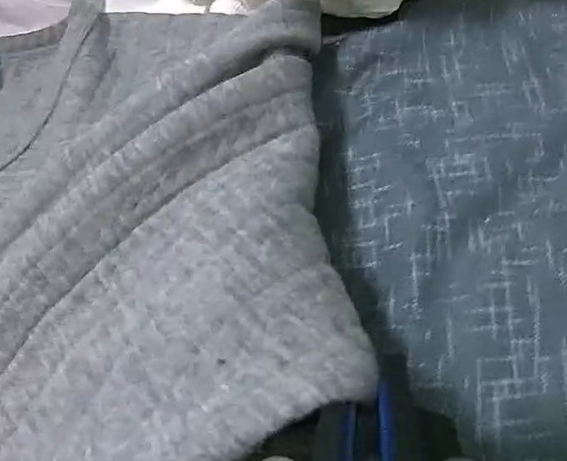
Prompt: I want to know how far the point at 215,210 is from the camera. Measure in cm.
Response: Approximately 15.7 cm.

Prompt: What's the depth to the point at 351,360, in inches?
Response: Approximately 4.7 in.

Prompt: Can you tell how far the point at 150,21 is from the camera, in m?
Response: Approximately 0.268 m.

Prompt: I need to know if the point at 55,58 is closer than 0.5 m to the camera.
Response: Yes.

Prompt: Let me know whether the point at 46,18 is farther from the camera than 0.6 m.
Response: No.

